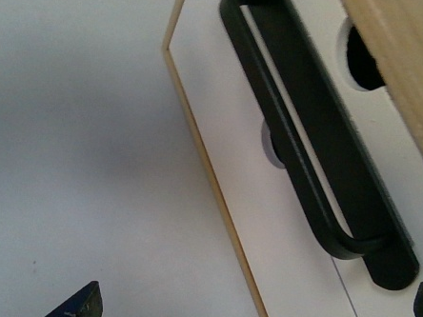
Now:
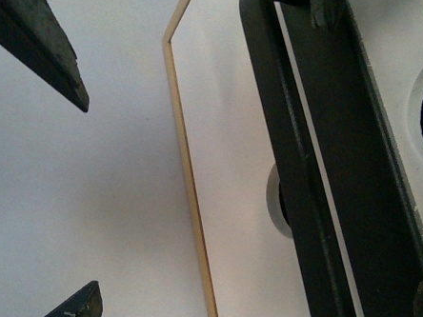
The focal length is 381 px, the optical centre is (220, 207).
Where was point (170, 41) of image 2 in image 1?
[168, 48]
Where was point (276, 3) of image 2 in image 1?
[243, 6]
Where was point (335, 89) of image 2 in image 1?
[290, 55]
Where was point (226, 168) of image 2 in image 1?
[229, 134]
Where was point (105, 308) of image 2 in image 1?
[157, 256]
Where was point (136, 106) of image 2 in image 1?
[151, 103]
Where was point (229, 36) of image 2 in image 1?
[214, 35]
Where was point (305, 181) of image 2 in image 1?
[279, 114]
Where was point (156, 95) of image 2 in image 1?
[164, 93]
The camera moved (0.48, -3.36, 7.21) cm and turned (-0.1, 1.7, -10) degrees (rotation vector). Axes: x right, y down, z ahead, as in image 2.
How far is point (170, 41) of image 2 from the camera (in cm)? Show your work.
Match in image 1: (168, 48)
Lens distortion: small
Without the rotation = (168, 48) rotated by (0.1, -1.7, 10) degrees = (185, 39)
Parallax in x = 185 − 170 = 15 px
Pixels from centre = 185 − 220 = -35 px
Depth = (focal length × move right − pixels from centre × move ahead) ÷ parallax = (381 × 0.48 − (-35) × 7.21) ÷ 15 = (182.88 − (-252.35)) ÷ 15 = 435.23 ÷ 15 = 29.0 cm
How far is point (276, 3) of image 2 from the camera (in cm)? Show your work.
Match in image 1: (243, 6)
Lens distortion: small
Without the rotation = (243, 6) rotated by (0.1, -1.7, 10) degrees = (266, 12)
Parallax in x = 266 − 276 = -10 px
Pixels from centre = 266 − 220 = 46 px
Depth = (focal length × move right − pixels from centre × move ahead) ÷ parallax = (381 × 0.48 − 46 × 7.21) ÷ (-10) = (182.88 − 331.66) ÷ (-10) = -148.78 ÷ (-10) = 14.9 cm
